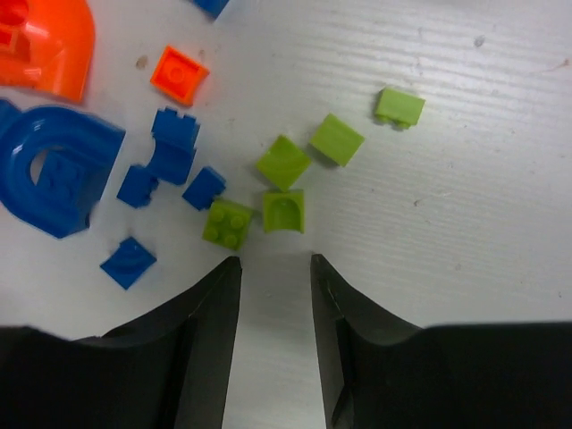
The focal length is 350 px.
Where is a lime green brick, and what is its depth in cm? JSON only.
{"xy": [229, 218], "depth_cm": 13.8}
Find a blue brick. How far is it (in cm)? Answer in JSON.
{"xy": [209, 183], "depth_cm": 14.2}
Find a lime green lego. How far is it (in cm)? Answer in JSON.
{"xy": [334, 138], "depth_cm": 12.6}
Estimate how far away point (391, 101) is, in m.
0.129
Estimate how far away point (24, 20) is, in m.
0.121
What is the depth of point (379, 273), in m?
0.152
